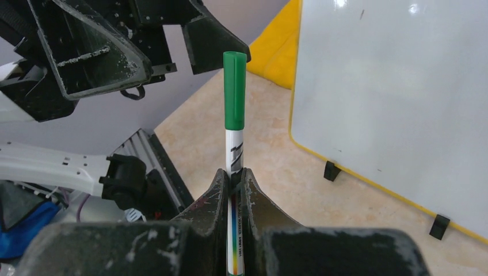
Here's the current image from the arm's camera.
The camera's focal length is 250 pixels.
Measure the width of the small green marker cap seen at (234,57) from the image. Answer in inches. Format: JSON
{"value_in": 0.4}
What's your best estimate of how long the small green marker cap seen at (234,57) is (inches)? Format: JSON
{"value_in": 1.6}
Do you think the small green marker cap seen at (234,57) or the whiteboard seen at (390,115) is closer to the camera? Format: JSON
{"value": "small green marker cap"}
